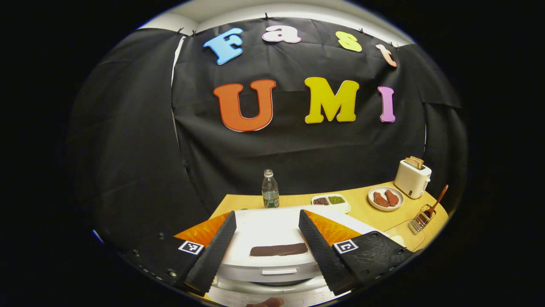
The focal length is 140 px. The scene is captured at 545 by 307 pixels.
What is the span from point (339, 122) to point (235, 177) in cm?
72.5

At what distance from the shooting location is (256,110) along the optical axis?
675mm

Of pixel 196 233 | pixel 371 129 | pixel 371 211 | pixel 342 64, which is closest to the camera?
pixel 196 233

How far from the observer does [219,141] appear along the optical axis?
0.708 m

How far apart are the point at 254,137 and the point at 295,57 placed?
1.894 ft

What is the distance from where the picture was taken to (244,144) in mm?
731

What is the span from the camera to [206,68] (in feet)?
1.875

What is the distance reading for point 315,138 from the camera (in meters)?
0.736

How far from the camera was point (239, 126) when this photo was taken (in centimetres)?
70.1

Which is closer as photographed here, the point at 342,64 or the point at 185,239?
the point at 185,239

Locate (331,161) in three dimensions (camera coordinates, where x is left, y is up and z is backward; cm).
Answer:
(-36.4, -4.0, -77.9)

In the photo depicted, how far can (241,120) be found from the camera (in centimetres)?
69.0

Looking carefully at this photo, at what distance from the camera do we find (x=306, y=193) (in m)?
0.840

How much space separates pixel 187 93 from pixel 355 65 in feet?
3.437

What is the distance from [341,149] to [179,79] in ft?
3.680

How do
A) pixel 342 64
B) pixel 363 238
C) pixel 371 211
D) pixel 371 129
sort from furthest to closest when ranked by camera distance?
pixel 371 129 > pixel 342 64 > pixel 371 211 > pixel 363 238

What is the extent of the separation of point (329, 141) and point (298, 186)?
1.206ft

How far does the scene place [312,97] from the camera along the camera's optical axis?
2.138 feet

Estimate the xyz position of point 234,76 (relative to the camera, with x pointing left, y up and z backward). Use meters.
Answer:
(0.203, 0.486, -0.601)

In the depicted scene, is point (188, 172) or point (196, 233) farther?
point (188, 172)

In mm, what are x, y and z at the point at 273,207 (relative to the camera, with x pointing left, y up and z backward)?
(-7, -221, -479)

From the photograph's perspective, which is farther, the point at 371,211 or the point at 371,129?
the point at 371,129

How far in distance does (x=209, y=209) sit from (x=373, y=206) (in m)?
1.006
